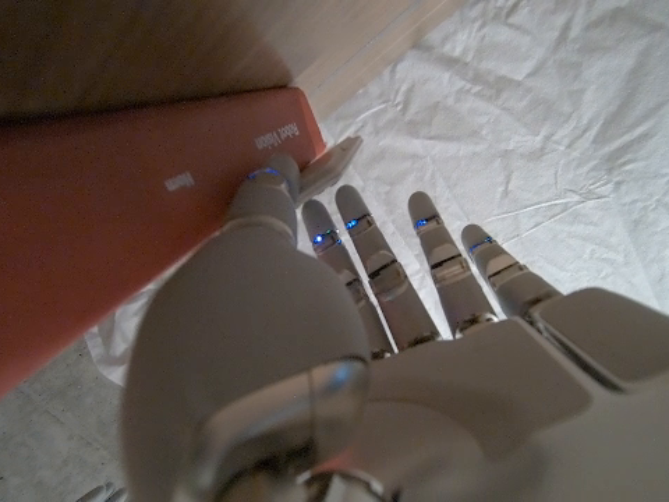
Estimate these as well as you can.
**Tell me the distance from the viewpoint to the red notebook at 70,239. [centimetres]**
7.3 cm

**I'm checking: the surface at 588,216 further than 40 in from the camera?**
Nope

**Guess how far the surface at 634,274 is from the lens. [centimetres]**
48.2 cm

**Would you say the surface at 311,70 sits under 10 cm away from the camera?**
Nope

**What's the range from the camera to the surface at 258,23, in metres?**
0.100 m

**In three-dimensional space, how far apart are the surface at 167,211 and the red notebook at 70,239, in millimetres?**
26 mm

